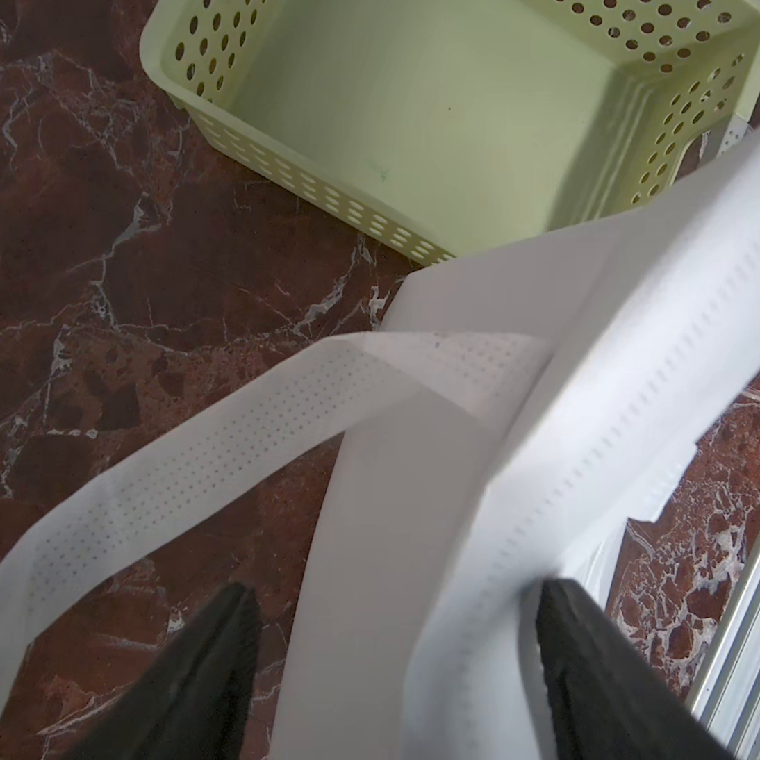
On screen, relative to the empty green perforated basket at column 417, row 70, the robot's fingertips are lower.
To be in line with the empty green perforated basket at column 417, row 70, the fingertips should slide 1.5 cm right.
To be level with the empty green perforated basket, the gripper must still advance 30.1 cm.
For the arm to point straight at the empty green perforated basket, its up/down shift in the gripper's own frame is 9.8 cm up.
